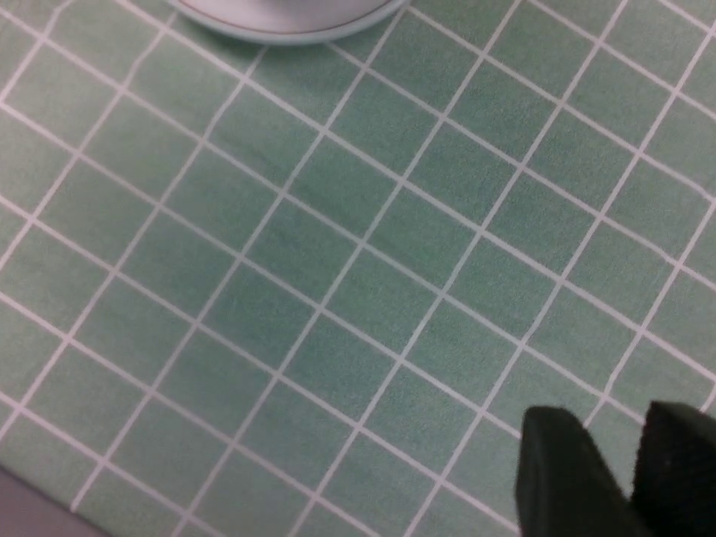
(1) What's the range from the camera to the spot at pixel 283,121? Use centimetres.
Solution: 35.1
(2) Range to the spot at pixel 568,265? Use centimetres.
Solution: 35.1
(3) How far back from the lens is the spot at pixel 197,395? Use centimetres.
Solution: 33.5
(4) Depth to the spot at pixel 358,175, please. Use centimetres.
Solution: 35.0
(5) How far into the scene is the spot at pixel 307,247, counting from the camera? Use centimetres.
Solution: 34.5
